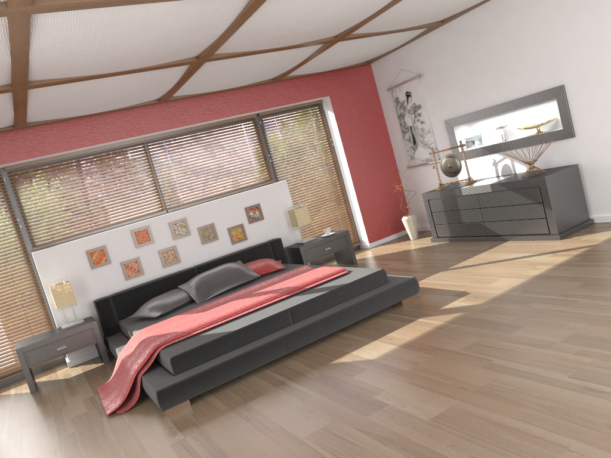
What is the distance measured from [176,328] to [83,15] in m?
2.27

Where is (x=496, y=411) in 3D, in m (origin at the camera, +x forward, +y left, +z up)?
(2.35, -0.85, -0.81)

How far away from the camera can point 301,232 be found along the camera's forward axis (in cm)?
633

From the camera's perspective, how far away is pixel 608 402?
7.16 feet

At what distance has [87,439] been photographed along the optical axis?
334 centimetres

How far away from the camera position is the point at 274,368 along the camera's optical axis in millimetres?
3660

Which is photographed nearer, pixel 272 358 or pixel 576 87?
pixel 272 358

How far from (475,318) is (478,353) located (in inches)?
23.2

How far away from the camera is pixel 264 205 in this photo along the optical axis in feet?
20.8

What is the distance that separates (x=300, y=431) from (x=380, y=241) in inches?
188

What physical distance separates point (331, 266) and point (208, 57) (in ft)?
6.83

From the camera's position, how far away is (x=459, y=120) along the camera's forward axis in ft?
20.4

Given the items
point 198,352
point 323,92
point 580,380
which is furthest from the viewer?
point 323,92

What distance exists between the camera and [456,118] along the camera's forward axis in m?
6.24

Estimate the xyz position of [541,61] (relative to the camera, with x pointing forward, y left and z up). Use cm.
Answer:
(515, -230, 163)

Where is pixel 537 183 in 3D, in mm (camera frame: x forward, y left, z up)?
(4931, -2166, 425)

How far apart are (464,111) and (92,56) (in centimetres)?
422

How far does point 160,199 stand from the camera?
19.9ft

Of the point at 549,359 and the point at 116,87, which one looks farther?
the point at 116,87

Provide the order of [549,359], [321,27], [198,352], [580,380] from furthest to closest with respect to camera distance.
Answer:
1. [321,27]
2. [198,352]
3. [549,359]
4. [580,380]

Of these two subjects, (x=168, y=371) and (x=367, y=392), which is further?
(x=168, y=371)

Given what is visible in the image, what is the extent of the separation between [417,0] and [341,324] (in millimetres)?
2727

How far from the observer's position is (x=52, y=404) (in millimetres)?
4244
